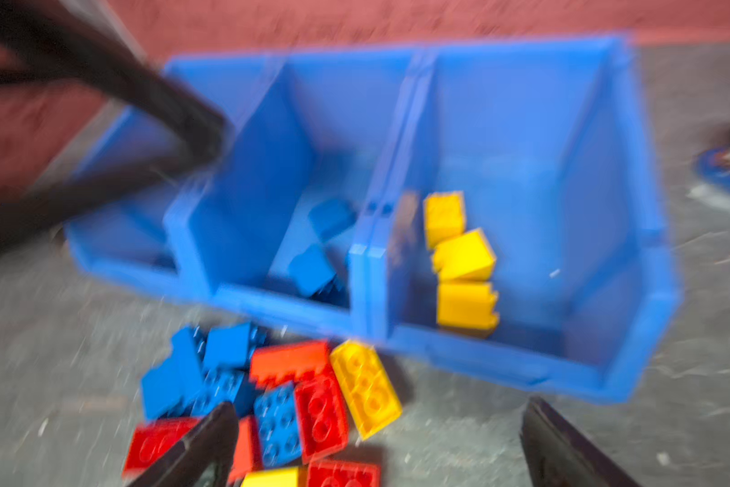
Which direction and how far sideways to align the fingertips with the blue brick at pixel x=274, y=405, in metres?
left: 0.082
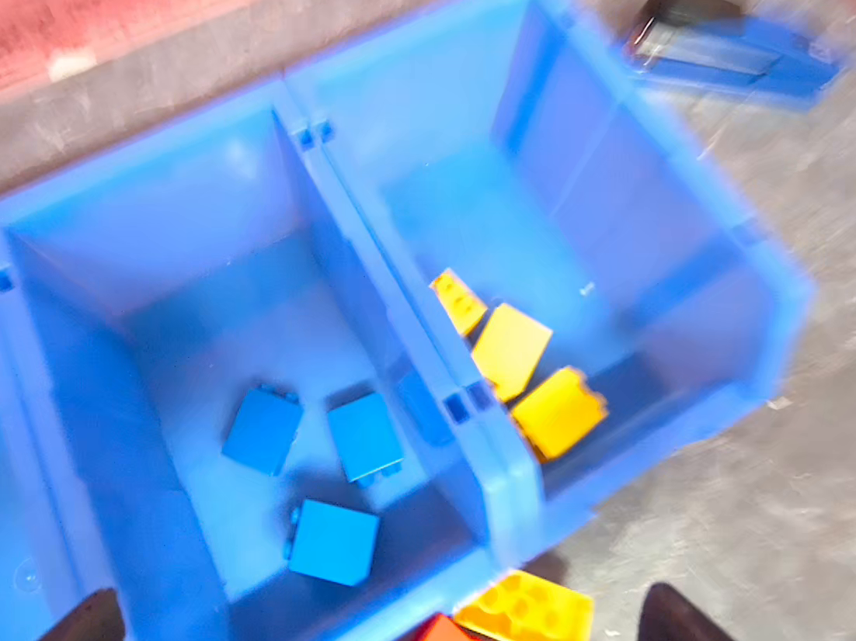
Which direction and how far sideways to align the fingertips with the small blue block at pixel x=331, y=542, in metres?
left: 0.024
